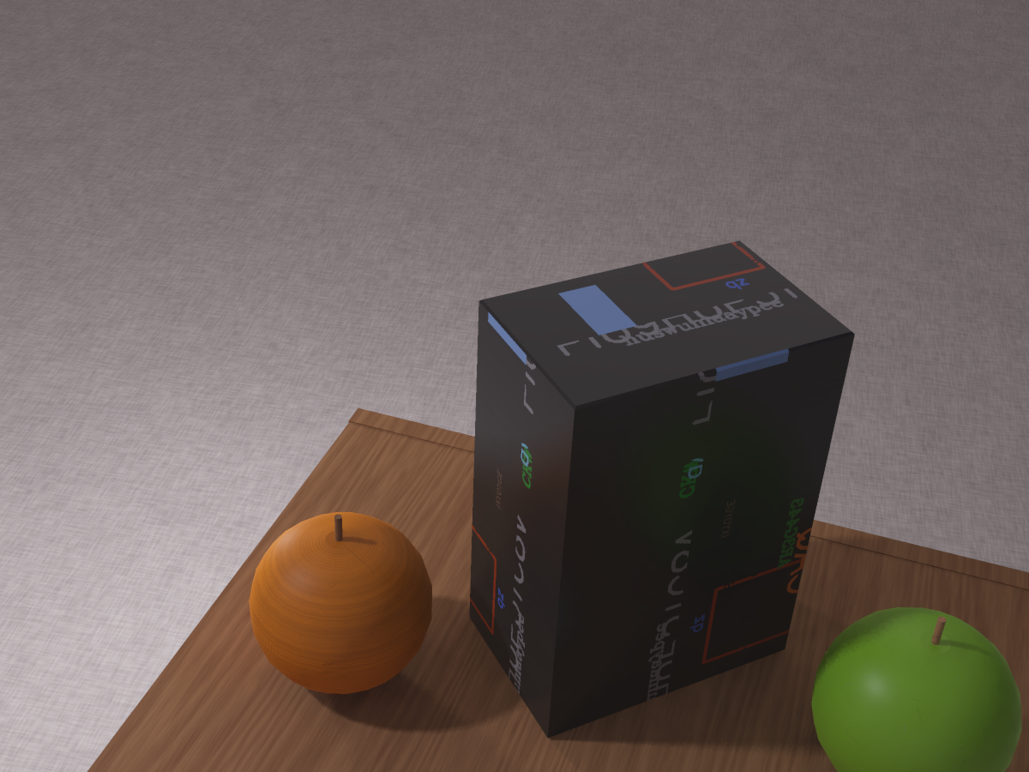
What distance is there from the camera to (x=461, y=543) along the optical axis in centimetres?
55.4

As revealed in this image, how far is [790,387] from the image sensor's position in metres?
0.430

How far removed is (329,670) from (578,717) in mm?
88

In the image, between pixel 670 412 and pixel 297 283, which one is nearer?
pixel 670 412

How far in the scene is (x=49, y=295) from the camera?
5.359ft

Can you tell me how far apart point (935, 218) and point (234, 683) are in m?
1.589

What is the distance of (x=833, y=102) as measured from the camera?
7.196ft

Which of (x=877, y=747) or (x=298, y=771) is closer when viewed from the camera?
(x=877, y=747)

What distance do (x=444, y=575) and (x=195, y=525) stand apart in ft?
2.707

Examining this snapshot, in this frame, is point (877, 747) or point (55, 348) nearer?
point (877, 747)

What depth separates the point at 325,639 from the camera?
452mm

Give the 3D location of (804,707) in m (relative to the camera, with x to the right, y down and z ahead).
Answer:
(0.104, 0.115, 0.491)

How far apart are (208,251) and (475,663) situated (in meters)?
1.314

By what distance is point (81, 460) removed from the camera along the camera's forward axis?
1385 mm

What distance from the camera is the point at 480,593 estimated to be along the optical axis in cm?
50.1

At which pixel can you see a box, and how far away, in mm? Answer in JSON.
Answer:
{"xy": [646, 475], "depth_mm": 421}

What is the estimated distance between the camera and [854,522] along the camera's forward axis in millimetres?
1355

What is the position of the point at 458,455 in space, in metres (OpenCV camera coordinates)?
(-0.025, 0.031, 0.600)
